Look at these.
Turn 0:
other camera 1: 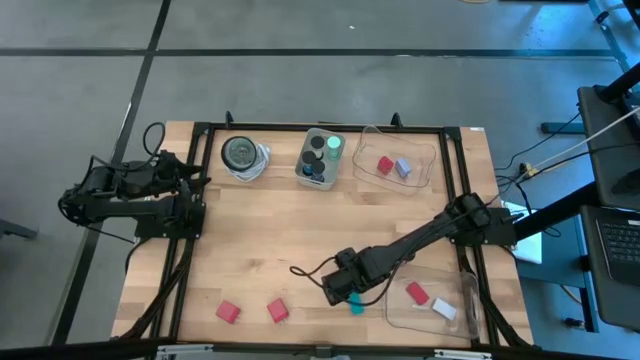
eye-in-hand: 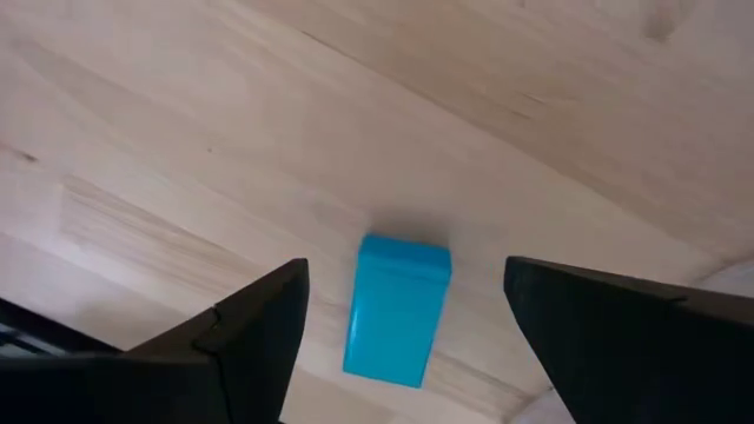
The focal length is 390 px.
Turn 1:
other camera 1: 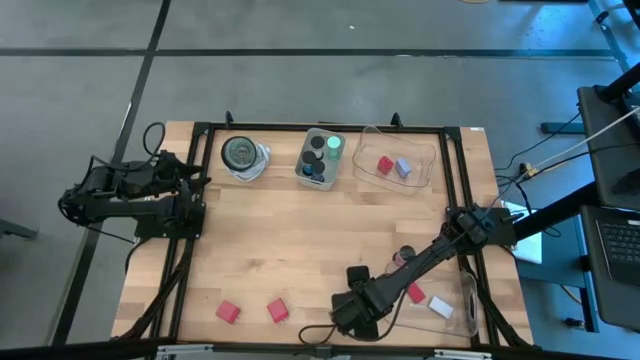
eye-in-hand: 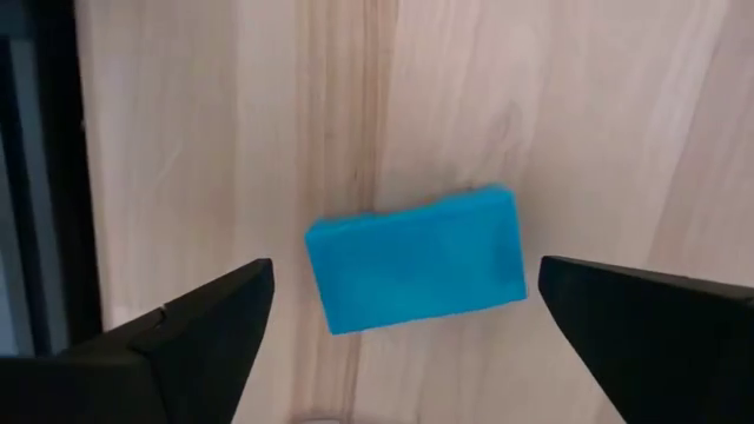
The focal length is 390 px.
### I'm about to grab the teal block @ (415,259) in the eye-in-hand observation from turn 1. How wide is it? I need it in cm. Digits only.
3.4

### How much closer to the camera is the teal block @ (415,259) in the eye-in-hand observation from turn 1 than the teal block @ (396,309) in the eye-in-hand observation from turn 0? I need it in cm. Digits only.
3.5

